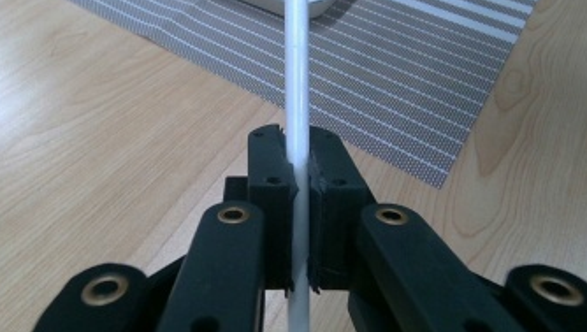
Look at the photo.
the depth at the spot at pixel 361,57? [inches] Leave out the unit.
10.6
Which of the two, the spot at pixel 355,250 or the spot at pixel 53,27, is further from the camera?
spot at pixel 53,27
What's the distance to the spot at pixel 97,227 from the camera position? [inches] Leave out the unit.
7.2
